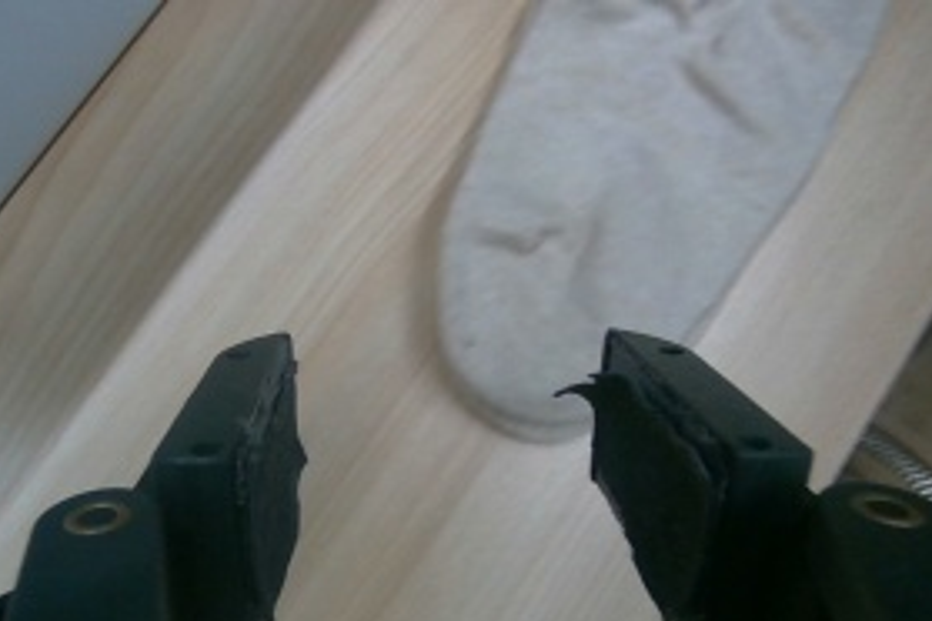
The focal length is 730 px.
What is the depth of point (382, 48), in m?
0.19
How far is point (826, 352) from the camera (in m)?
0.20
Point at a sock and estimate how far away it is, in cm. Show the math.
Pixel: (643, 185)
Edges: (489, 110), (757, 245)
Apparent size = √((757 - 489)² + (245 - 110)²) = 300 px
Actual size ≈ 8.3 cm
Depth = focal length · actual size / apparent size = 730 · 8.3 / 300 = 20.2 cm
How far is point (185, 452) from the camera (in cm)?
7.9
